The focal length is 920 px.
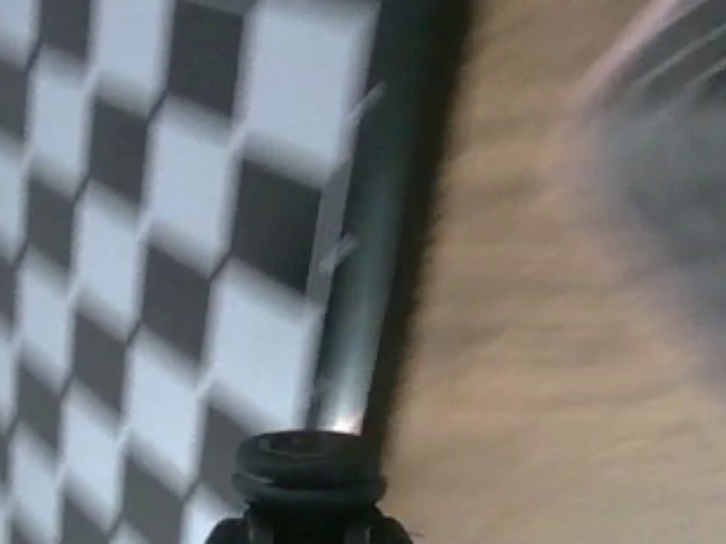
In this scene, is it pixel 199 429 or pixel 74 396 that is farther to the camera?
pixel 74 396

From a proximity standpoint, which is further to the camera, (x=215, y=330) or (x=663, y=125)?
(x=215, y=330)

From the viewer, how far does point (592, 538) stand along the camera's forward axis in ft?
0.60

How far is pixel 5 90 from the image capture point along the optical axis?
27.9cm

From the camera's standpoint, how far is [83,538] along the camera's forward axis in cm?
28.5

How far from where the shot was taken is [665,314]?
0.17 m

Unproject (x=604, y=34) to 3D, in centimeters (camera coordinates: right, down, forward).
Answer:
(4.2, -4.2, 16.4)

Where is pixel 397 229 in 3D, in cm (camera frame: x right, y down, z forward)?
(0.7, -0.9, 18.7)

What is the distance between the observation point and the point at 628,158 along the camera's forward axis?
6.49 inches

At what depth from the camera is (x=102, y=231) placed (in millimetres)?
252

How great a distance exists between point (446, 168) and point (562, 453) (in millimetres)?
61

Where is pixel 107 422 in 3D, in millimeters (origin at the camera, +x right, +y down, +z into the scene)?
(-75, 44, 265)

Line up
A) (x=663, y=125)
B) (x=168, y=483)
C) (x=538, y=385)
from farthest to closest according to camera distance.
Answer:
(x=168, y=483) > (x=538, y=385) > (x=663, y=125)

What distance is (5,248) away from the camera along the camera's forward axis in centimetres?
29.3

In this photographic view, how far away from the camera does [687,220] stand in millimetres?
159

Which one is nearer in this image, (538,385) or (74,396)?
(538,385)

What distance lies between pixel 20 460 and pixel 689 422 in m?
0.23

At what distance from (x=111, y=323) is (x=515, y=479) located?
4.83 inches

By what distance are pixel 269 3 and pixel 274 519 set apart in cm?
13.4

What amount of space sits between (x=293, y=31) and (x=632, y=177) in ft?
0.25

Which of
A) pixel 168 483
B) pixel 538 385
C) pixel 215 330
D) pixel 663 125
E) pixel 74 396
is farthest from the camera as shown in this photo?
pixel 74 396

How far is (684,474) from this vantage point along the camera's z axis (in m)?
0.17

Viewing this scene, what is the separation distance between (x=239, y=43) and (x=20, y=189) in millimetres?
114
